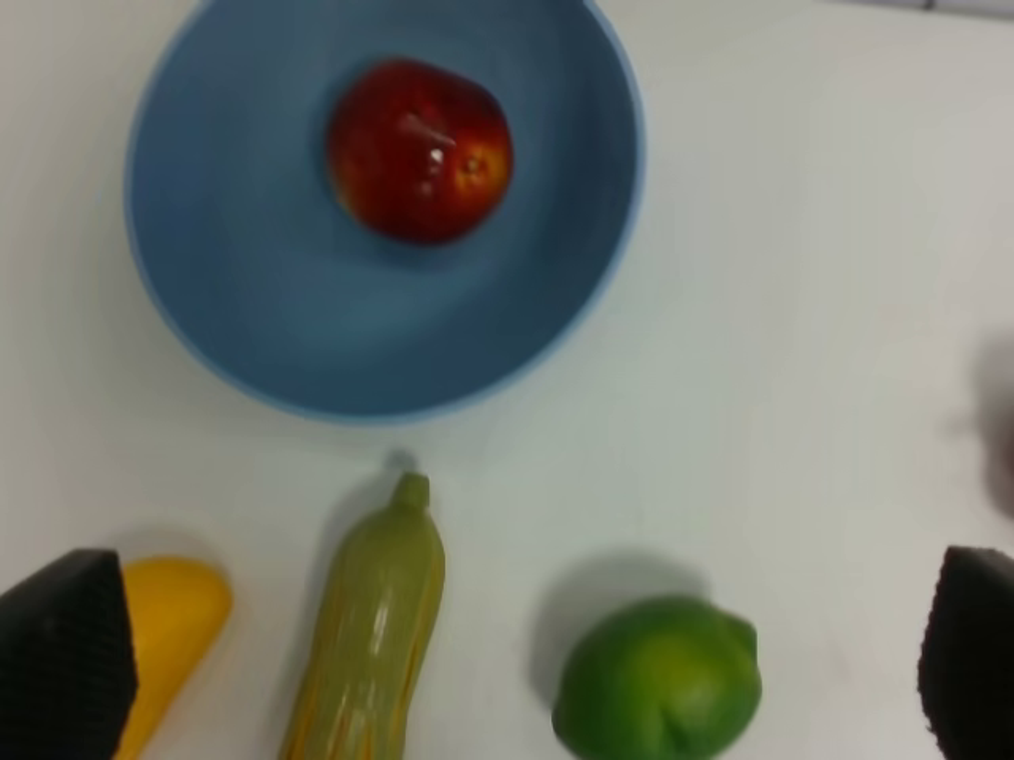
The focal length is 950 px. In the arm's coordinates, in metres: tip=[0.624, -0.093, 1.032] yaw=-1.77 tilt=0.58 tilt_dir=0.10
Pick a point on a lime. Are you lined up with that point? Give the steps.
Lime: pixel (659, 684)
Where the gripper would land: (647, 564)
Gap right in the image ≈ 0.005 m
Gap up in the image ≈ -0.042 m
Image right, in the arm's axes = (cos(yaw), sin(yaw)) = (cos(-1.77), sin(-1.77)) = (-0.198, -0.980)
Image up, in the arm's axes = (-sin(yaw), cos(yaw)) = (0.980, -0.198)
Move = gap right × image right + gap up × image up = 0.005 × (-0.198, -0.980) + (-0.042) × (0.980, -0.198) = (-0.042, 0.003) m
Goal = tip + move = (0.624, -0.093) + (-0.042, 0.003) = (0.582, -0.090) m
Length of the move = √((-0.042)² + 0.003²) = 0.042 m
Lined up (within 0.02 m)? 0.042 ≥ 0.02, so no
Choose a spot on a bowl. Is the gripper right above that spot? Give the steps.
Bowl: pixel (333, 320)
Where the gripper would land: (647, 564)
Gap right in the image ≈ -0.136 m
Gap up in the image ≈ 0.109 m
Image right, in the arm's axes = (cos(yaw), sin(yaw)) = (cos(-1.77), sin(-1.77)) = (-0.198, -0.980)
Image up, in the arm's axes = (-sin(yaw), cos(yaw)) = (0.980, -0.198)
Move = gap right × image right + gap up × image up = -0.136 × (-0.198, -0.980) + 0.109 × (0.980, -0.198) = (0.134, 0.112) m
Goal = tip + move = (0.624, -0.093) + (0.134, 0.112) = (0.758, 0.019) m
Length of the move = √(0.134² + 0.112²) = 0.175 m
Lined up (within 0.02 m)? 0.175 ≥ 0.02, so no
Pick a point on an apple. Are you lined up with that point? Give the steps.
Apple: pixel (420, 151)
Where the gripper would land: (647, 564)
Gap right in the image ≈ -0.080 m
Gap up in the image ≈ 0.161 m
Image right, in the arm's axes = (cos(yaw), sin(yaw)) = (cos(-1.77), sin(-1.77)) = (-0.198, -0.980)
Image up, in the arm's axes = (-sin(yaw), cos(yaw)) = (0.980, -0.198)
Move = gap right × image right + gap up × image up = -0.080 × (-0.198, -0.980) + 0.161 × (0.980, -0.198) = (0.174, 0.047) m
Goal = tip + move = (0.624, -0.093) + (0.174, 0.047) = (0.798, -0.046) m
Length of the move = √(0.174² + 0.047²) = 0.180 m
Lined up (within 0.02 m)? 0.180 ≥ 0.02, so no
